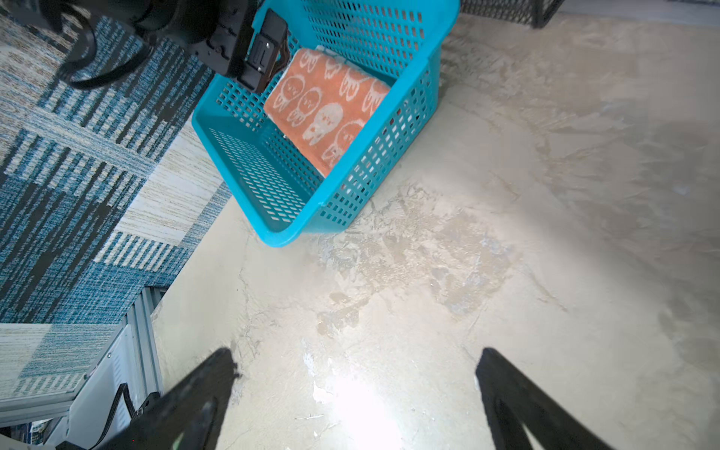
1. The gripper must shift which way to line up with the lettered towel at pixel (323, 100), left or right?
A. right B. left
B
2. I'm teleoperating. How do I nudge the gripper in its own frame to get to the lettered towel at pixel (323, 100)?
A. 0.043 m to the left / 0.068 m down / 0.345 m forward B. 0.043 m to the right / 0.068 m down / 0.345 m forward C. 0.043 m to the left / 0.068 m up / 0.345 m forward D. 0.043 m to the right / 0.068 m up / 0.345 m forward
C
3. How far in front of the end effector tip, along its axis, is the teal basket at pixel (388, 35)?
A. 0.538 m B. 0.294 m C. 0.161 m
B
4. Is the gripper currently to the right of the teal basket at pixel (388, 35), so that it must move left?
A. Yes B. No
B
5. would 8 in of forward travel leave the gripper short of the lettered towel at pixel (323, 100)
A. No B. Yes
B
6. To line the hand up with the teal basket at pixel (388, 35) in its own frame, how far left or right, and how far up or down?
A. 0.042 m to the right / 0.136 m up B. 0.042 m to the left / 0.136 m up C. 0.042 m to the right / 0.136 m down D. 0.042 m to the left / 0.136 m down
A
